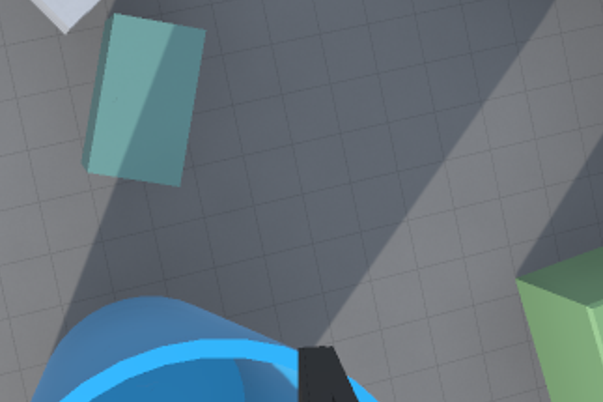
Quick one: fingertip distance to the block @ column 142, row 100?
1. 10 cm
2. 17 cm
1. 10 cm
